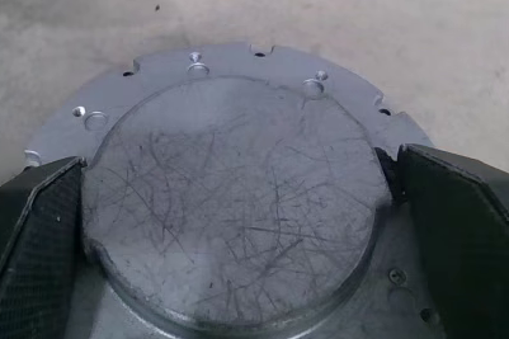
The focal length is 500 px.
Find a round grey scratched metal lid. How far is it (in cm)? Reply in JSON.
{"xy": [250, 293], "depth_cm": 8.1}
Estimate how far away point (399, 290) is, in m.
0.09
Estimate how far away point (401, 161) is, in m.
0.10
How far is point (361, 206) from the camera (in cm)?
9.1
